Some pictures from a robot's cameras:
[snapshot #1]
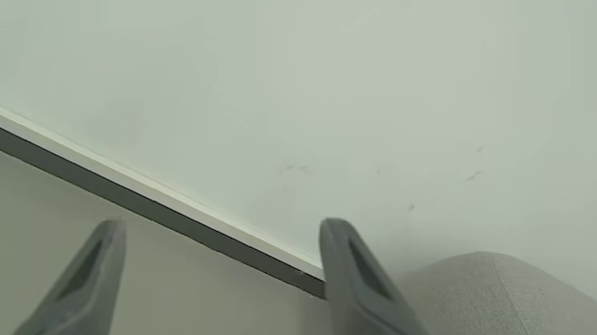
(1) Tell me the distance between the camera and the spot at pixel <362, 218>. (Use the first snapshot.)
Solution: Estimated at 77.6 centimeters.
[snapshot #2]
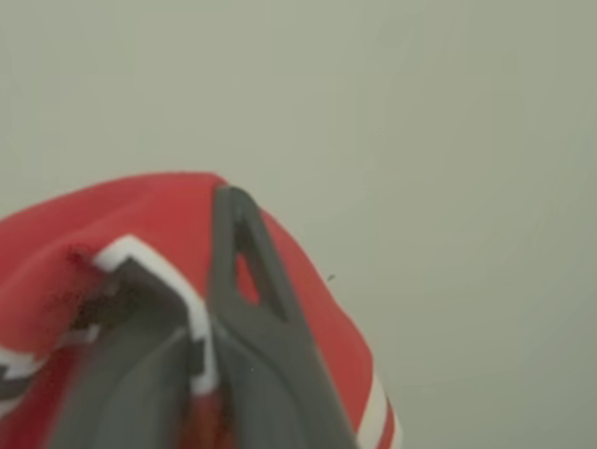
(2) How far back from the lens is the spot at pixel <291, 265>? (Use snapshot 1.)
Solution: Estimated at 80.8 centimeters.
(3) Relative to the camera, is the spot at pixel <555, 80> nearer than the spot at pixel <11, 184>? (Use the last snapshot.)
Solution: no
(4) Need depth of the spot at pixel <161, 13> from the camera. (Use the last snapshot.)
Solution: Its depth is about 42.9 centimeters.
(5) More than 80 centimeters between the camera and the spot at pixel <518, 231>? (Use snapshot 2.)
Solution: no
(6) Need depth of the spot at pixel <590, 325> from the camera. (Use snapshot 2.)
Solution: 63.3 centimeters, roughly.
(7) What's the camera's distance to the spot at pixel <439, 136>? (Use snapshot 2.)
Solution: It's roughly 52.1 centimeters from the lens.
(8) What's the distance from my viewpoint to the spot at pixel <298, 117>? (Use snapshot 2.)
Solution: It's 48.3 centimeters away.
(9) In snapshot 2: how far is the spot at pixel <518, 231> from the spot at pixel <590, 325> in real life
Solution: It comes to 12.4 centimeters.
